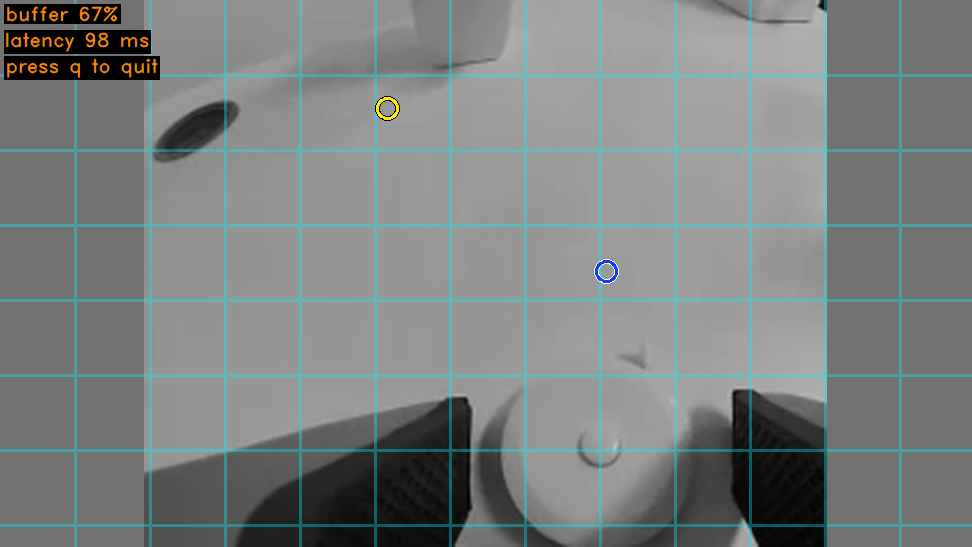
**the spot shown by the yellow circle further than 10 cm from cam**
Yes.

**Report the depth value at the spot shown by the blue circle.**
It's 14.2 cm away.

